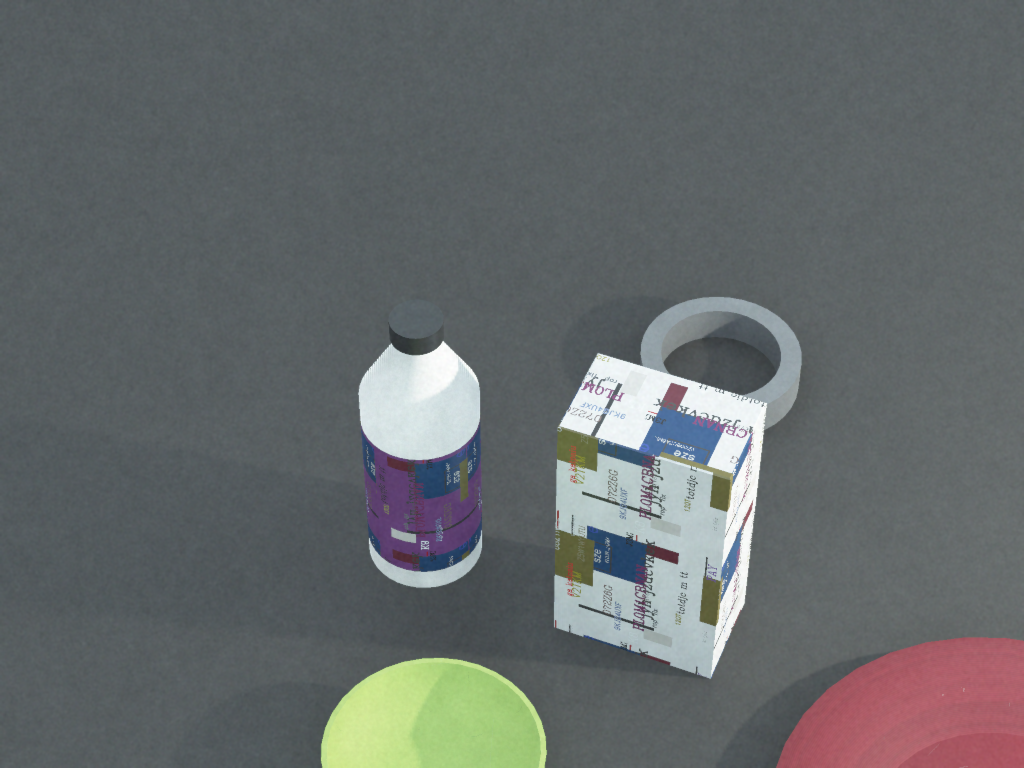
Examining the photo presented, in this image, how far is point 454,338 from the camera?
1558 millimetres

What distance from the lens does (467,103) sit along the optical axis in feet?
5.640

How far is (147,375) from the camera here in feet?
5.037

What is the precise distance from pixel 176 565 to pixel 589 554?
26.1cm

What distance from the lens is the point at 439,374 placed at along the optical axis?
4.306 feet

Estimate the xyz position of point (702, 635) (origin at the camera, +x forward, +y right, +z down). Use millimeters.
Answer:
(1345, 107, 141)

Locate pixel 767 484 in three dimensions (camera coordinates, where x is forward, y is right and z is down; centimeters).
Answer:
(147.1, 15.7, 6.2)

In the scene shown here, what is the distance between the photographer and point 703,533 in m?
1.282

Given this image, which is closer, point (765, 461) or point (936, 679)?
point (936, 679)

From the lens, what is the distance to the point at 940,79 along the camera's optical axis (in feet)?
5.698

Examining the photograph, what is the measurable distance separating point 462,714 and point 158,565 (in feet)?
0.710

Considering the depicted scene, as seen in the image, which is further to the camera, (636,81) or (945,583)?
(636,81)

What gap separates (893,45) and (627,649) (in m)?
0.595

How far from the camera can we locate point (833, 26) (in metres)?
1.779

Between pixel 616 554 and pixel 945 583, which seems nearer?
pixel 616 554

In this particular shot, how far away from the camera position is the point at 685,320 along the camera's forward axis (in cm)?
153.8

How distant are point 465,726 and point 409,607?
0.314 feet
